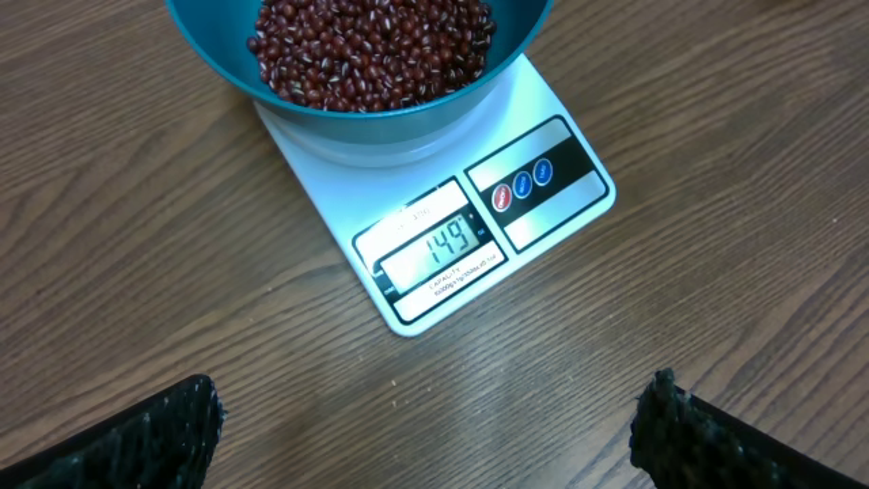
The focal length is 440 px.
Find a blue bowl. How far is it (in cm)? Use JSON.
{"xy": [215, 21], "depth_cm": 20.1}
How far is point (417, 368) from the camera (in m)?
0.24
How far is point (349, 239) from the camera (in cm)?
23.8
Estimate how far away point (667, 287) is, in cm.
25.8
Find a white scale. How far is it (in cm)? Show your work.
Position in the image: (441, 219)
Opposite edges: (328, 226), (549, 90)
Size in the image = sqrt((549 - 328)**2 + (226 - 90)**2) = 259 px
Physical size ~ 15.0 cm
Depth = focal length * physical size / size in the image = 440 * 15.0 / 259 = 25.5 cm
